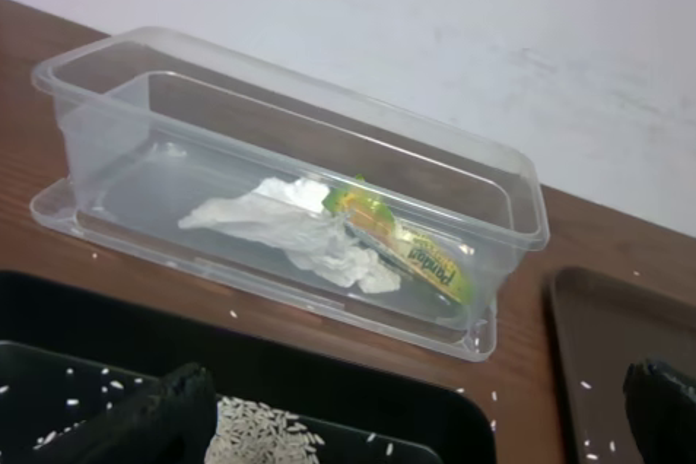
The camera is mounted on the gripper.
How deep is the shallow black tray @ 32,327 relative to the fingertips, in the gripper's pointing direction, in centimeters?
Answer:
11.8 cm
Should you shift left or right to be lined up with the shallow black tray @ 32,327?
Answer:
Left
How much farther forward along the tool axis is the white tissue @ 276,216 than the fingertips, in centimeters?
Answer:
20.1 cm
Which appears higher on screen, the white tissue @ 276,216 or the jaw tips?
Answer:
The white tissue @ 276,216
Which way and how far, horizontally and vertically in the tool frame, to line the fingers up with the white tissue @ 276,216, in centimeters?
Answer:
8.9 cm left, 6.0 cm down
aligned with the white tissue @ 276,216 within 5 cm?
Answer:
No
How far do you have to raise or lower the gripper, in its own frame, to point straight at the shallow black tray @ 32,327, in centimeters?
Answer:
8.2 cm down
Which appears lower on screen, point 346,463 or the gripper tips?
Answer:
Point 346,463
